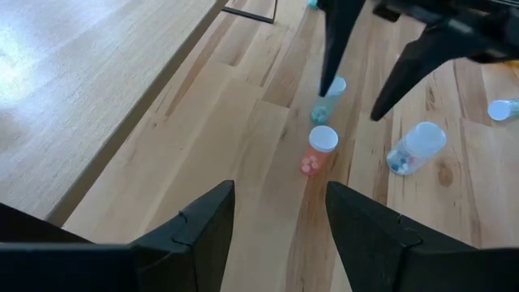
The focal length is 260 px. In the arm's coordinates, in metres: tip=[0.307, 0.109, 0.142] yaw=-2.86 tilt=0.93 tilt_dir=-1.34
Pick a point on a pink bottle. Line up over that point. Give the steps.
Pink bottle: pixel (323, 138)
Spot straight below the gripper: (261, 263)
Gap right in the image ≈ 0.053 m
Gap up in the image ≈ 0.096 m
Image right, in the arm's axes = (cos(yaw), sin(yaw)) = (cos(-2.86), sin(-2.86)) = (-0.961, -0.278)
Image up, in the arm's axes = (-sin(yaw), cos(yaw)) = (0.278, -0.961)
Move = gap right × image right + gap up × image up = 0.053 × (-0.961, -0.278) + 0.096 × (0.278, -0.961) = (-0.024, -0.107) m
New position = tip + move = (0.307, 0.109) + (-0.024, -0.107) = (0.283, 0.002) m
Distance to move = √((-0.024)² + (-0.107)²) = 0.110 m
Lined up to begin with (within 0.02 m)? 0.110 ≥ 0.02, so no
